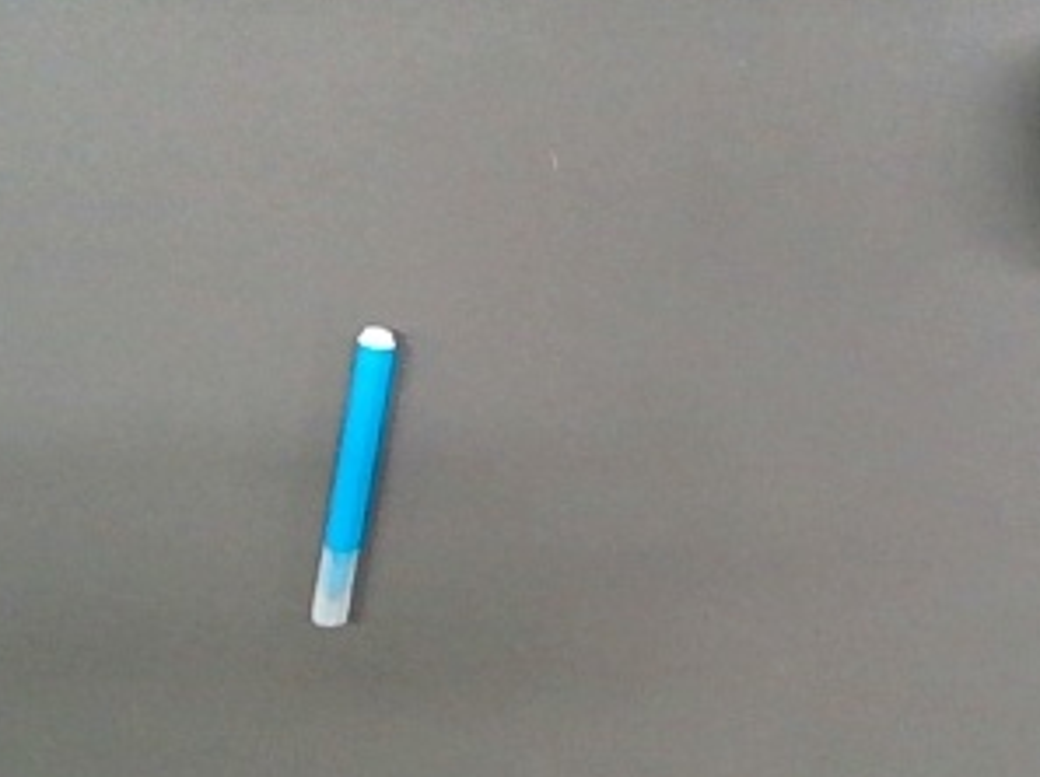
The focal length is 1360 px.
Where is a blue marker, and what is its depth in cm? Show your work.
Position in the image: (372, 358)
Opposite edges: (329, 623), (381, 326)
Size in the image = sqrt((381 - 329)^2 + (623 - 326)^2) = 302 px
Physical size: about 13.5 cm
Depth = focal length * physical size / size in the image = 1360 * 13.5 / 302 = 60.8 cm
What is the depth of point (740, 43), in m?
0.533
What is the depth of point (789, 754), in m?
0.597
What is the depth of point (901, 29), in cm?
52.8
